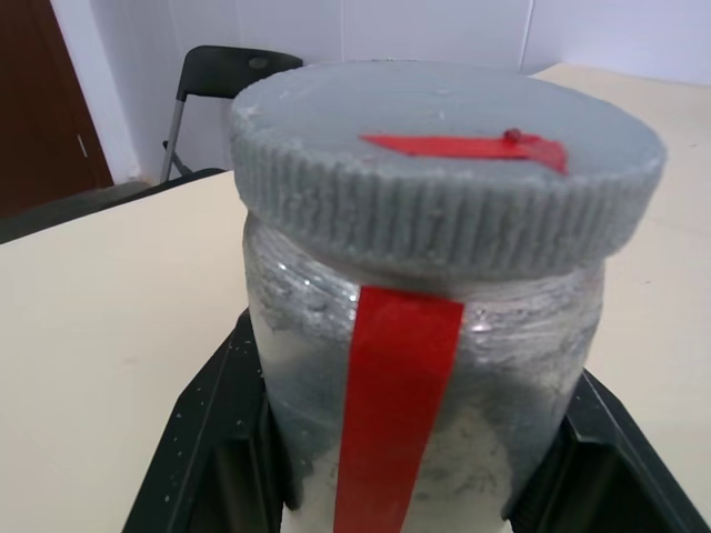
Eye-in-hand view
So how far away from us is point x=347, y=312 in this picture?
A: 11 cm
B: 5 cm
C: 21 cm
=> B
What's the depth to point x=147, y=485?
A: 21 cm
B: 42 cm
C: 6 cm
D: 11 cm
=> C
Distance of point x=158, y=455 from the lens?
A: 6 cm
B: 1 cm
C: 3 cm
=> A
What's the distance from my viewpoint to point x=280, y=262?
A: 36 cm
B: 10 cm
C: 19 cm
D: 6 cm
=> D
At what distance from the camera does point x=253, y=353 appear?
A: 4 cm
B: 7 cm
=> B
